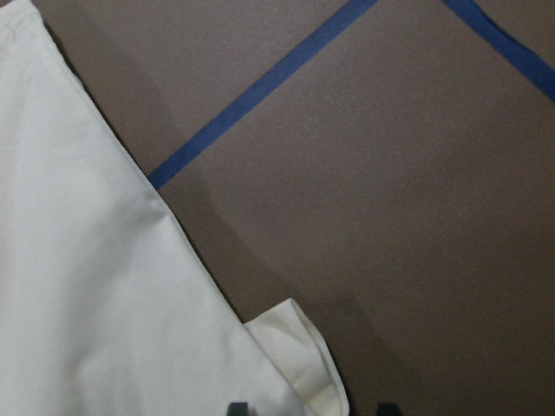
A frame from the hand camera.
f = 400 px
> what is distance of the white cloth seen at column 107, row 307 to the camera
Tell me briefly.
I'd estimate 0.192 metres.
